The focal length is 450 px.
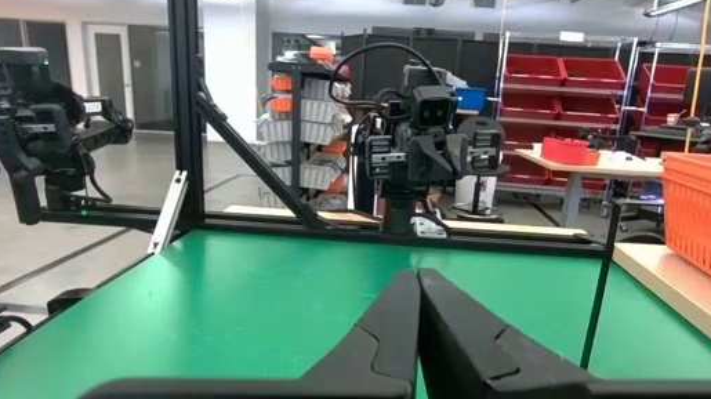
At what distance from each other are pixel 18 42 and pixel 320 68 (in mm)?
4143

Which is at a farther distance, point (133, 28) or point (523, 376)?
point (133, 28)

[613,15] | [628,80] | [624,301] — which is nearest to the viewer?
[624,301]

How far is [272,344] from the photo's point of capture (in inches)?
17.15

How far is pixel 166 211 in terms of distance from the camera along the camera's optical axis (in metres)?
0.693

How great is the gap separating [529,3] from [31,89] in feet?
15.617

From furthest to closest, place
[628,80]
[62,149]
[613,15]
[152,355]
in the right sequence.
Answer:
[613,15]
[628,80]
[62,149]
[152,355]

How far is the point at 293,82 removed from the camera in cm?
238.9

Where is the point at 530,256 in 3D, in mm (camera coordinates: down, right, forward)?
(93, 287, 722)

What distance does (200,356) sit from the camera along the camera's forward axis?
410mm

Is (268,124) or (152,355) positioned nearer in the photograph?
(152,355)

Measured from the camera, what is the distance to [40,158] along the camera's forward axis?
2.417 feet

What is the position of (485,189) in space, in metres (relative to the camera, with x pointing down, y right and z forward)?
(-0.073, 0.986, 3.373)

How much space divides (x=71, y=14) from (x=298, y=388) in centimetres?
590.5

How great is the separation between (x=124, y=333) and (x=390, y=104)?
0.456m

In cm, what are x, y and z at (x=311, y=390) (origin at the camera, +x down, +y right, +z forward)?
(1.5, -0.3, 3.5)

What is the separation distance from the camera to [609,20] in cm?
441.4

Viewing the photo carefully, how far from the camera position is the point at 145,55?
487.5cm

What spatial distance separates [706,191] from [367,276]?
0.411 meters

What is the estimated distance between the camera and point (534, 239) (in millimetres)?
761

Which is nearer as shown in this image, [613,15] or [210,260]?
[210,260]

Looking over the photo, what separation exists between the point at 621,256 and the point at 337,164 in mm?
2449

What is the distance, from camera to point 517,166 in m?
3.833
